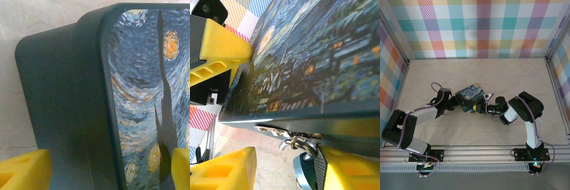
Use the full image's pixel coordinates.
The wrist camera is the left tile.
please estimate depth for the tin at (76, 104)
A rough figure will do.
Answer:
7 centimetres.
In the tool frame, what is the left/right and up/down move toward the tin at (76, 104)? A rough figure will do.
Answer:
1 centimetre left / 3 centimetres up.
